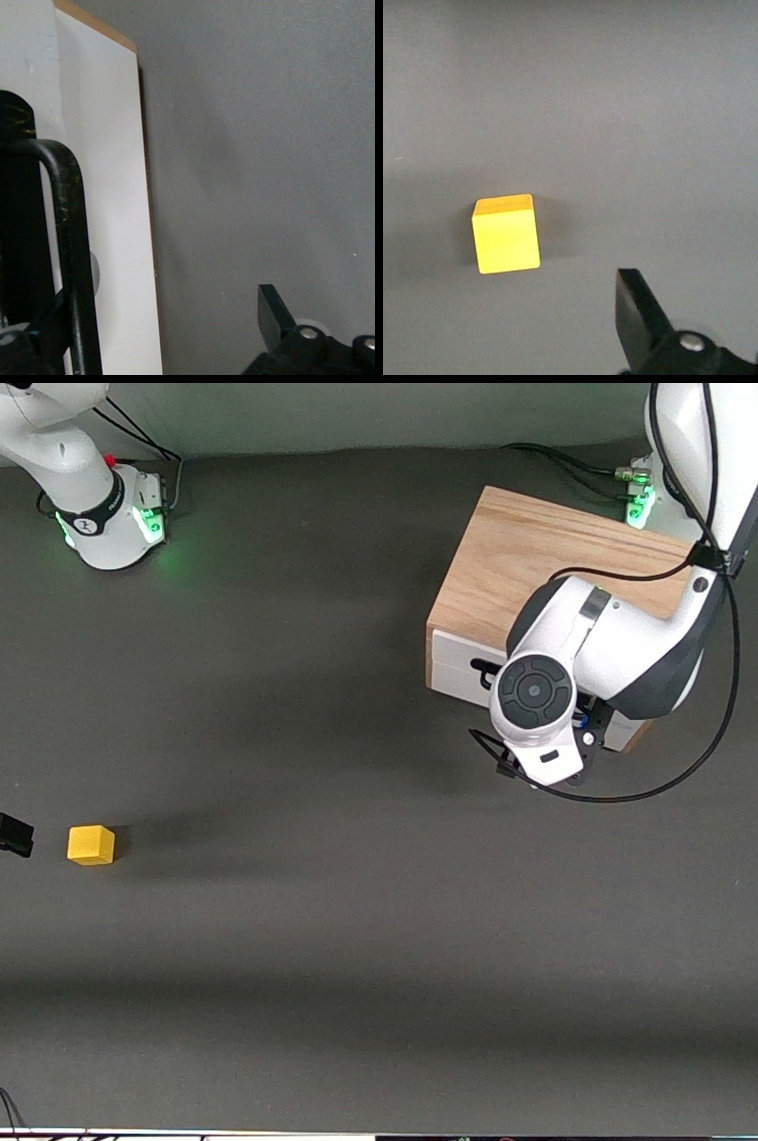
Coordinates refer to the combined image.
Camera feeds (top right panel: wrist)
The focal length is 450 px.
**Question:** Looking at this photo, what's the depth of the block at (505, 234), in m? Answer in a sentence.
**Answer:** The block at (505, 234) has a depth from the camera of 0.358 metres.

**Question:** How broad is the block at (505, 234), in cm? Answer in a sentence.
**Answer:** The real-world width of the block at (505, 234) is close to 5.2 centimetres.

